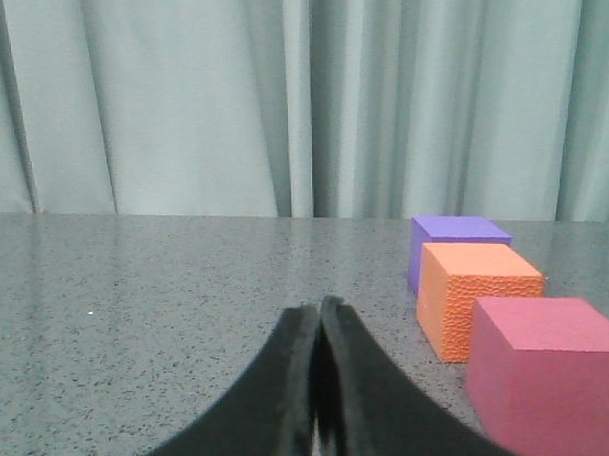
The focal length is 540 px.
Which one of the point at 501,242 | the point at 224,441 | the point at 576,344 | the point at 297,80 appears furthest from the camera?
the point at 297,80

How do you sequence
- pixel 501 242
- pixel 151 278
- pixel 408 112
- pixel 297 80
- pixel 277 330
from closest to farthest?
pixel 277 330, pixel 501 242, pixel 151 278, pixel 297 80, pixel 408 112

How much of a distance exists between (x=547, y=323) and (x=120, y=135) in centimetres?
53.2

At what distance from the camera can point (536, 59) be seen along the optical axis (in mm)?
625

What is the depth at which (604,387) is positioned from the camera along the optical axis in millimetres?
243

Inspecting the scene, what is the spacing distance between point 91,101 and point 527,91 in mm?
510

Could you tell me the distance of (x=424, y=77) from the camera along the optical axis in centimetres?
62.9

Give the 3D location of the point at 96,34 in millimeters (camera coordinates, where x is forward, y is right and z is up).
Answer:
(611, -234, 217)

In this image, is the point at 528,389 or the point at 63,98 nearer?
the point at 528,389

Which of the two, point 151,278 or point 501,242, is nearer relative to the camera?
point 501,242

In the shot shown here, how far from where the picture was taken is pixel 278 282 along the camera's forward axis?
18.35 inches

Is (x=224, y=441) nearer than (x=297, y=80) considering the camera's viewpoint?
Yes

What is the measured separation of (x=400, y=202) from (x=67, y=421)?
49.1cm

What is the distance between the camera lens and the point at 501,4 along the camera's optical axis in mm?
619

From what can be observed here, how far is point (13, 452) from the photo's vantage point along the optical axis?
0.851ft

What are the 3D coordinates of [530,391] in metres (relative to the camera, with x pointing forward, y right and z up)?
(0.245, 0.102, -0.074)

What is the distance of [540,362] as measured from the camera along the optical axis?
0.789ft

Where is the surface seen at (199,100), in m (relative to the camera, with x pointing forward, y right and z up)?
(0.630, -0.122, 0.149)

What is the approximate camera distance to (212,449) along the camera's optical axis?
2.57 inches

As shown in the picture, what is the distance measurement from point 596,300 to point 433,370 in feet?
0.632

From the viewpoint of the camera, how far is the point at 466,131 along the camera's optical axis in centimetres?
68.2

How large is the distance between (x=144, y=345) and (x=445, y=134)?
443 mm

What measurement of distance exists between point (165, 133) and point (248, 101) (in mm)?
107
